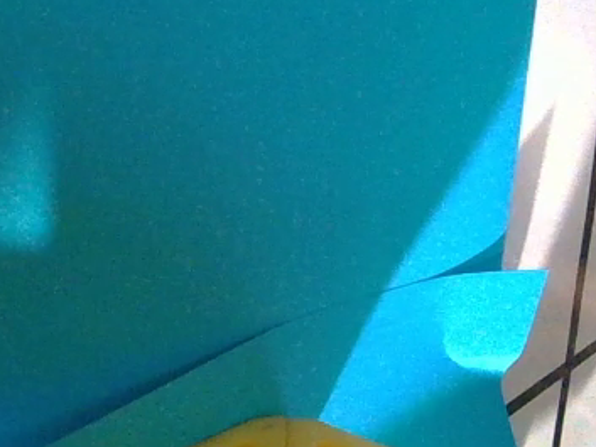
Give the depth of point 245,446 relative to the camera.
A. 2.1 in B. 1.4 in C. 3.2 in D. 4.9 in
C. 3.2 in
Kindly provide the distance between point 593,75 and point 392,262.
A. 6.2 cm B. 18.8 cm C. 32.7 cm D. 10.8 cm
A. 6.2 cm
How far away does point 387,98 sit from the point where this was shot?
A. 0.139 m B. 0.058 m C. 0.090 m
C. 0.090 m
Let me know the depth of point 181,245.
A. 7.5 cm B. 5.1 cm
A. 7.5 cm
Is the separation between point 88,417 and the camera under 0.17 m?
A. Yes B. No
A. Yes
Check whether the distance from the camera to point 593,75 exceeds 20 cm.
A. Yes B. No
B. No
